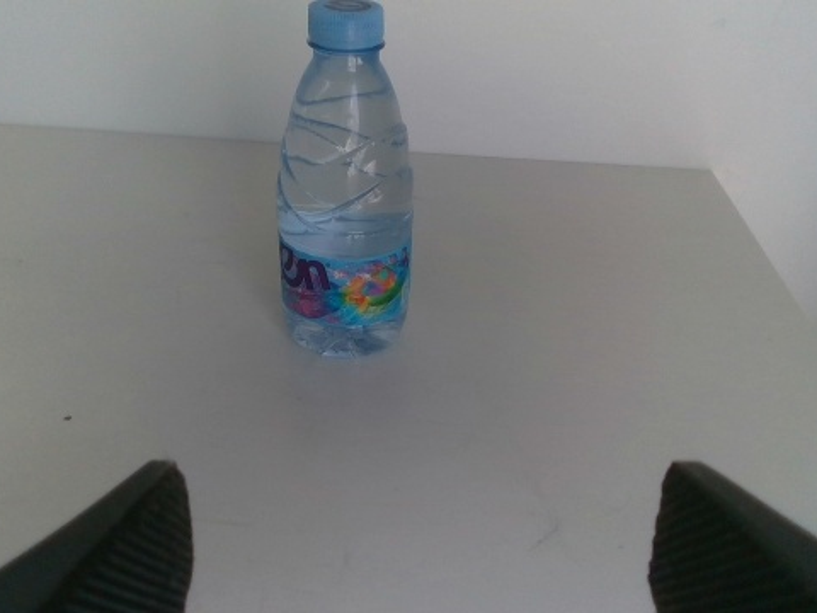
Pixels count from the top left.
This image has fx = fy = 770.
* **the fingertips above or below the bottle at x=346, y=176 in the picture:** below
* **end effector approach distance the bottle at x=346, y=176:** 23.6 cm
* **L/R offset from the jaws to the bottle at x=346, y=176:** 2.4 cm to the left
